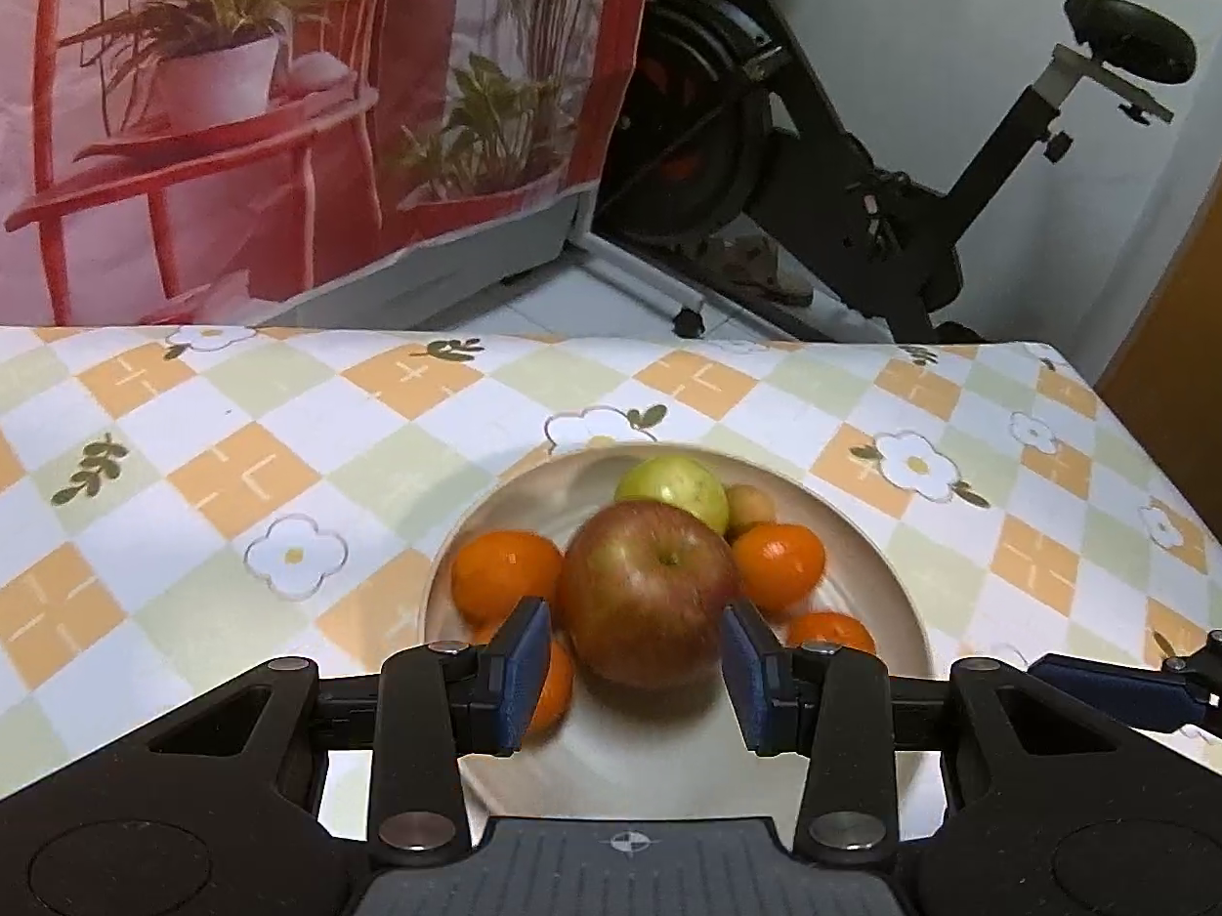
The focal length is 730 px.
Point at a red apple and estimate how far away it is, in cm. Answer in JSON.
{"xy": [649, 578], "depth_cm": 22.8}
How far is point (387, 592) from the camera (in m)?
0.27
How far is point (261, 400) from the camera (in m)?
0.33
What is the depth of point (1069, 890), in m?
0.05
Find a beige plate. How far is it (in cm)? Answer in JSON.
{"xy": [627, 755], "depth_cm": 24.3}
